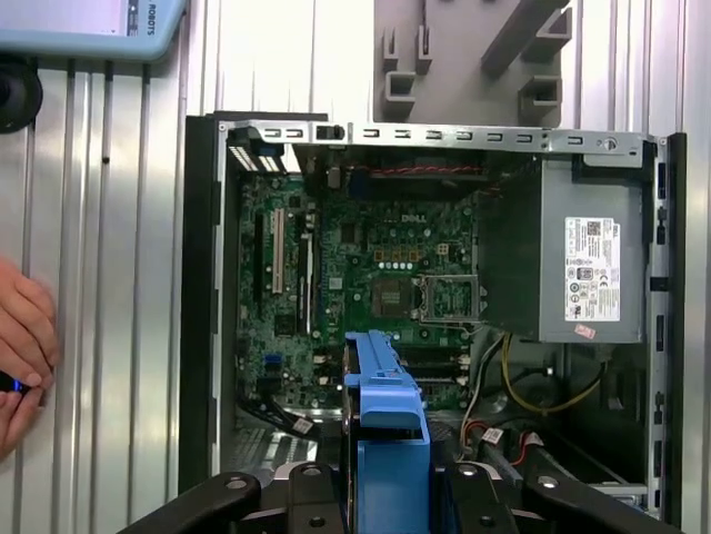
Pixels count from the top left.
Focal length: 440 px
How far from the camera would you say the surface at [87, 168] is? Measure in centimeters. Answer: roughly 47.8 centimeters
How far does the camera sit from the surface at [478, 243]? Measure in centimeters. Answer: roughly 47.3 centimeters
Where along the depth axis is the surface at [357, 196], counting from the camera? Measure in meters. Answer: roughly 0.460 meters
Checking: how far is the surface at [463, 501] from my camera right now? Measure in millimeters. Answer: roughly 101 millimeters
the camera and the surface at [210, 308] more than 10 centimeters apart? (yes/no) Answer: yes
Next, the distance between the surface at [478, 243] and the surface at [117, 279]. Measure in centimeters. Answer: roughly 39.3 centimeters
